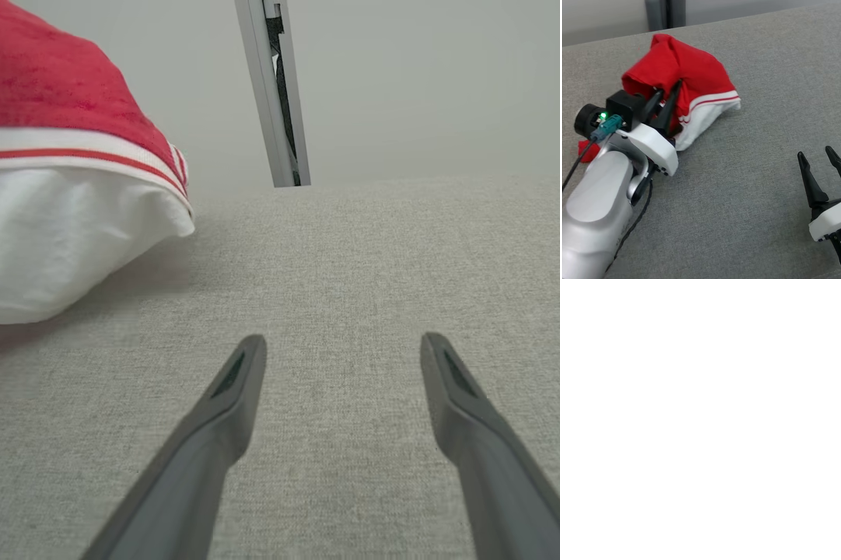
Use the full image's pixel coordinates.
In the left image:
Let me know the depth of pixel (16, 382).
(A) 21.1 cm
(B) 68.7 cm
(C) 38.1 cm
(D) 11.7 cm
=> (A) 21.1 cm
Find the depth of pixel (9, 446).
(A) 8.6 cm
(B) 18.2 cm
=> (B) 18.2 cm
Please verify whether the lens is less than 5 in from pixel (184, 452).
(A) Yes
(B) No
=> (A) Yes
